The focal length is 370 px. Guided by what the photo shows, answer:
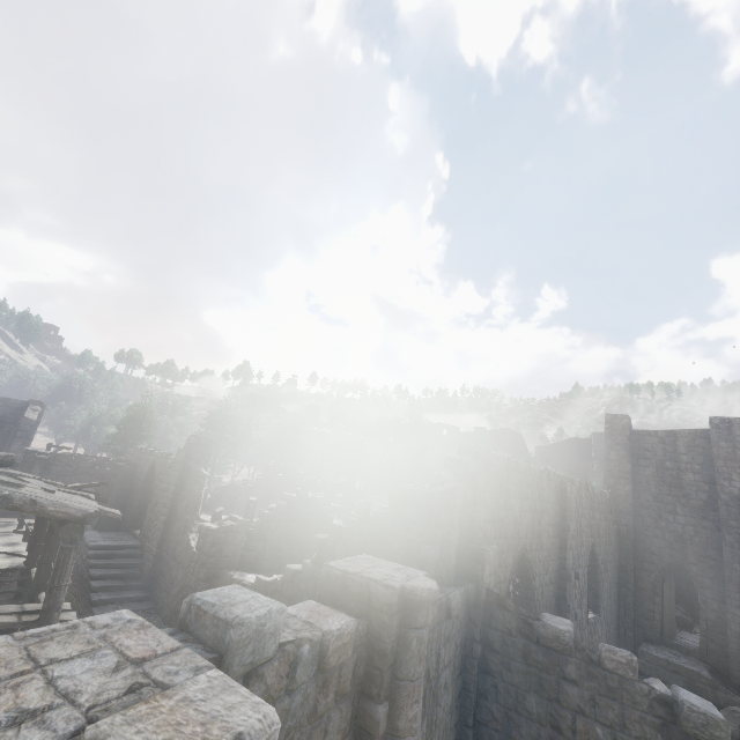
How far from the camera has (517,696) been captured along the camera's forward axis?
819cm

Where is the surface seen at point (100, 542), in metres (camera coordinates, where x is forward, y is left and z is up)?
(19.05, 13.90, -8.90)

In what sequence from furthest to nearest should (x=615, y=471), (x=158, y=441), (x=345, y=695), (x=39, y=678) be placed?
1. (x=158, y=441)
2. (x=615, y=471)
3. (x=345, y=695)
4. (x=39, y=678)

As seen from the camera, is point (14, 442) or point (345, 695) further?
point (14, 442)

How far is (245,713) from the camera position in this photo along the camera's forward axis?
2.11 metres

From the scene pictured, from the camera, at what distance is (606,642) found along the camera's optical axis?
722 inches

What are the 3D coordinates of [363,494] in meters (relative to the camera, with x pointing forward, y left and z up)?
(47.38, 0.81, -15.92)

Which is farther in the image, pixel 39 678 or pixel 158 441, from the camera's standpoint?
pixel 158 441

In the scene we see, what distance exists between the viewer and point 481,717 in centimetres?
837

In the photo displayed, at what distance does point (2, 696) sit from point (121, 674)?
23.3 inches

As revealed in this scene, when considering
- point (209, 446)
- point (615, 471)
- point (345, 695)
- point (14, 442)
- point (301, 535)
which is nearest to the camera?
point (345, 695)

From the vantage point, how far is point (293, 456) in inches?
2360

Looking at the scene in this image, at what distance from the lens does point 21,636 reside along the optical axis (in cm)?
269

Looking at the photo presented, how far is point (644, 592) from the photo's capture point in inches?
802

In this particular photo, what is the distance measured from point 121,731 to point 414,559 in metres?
7.11

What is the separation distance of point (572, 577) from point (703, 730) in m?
7.93

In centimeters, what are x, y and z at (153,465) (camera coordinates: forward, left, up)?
(2248, 1317, -580)

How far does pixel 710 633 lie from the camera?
1831 centimetres

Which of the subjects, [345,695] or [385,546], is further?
[385,546]

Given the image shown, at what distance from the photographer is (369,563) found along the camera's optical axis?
6230 mm

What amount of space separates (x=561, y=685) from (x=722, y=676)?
17.1 m

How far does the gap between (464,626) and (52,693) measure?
862 cm

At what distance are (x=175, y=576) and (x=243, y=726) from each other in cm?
1758
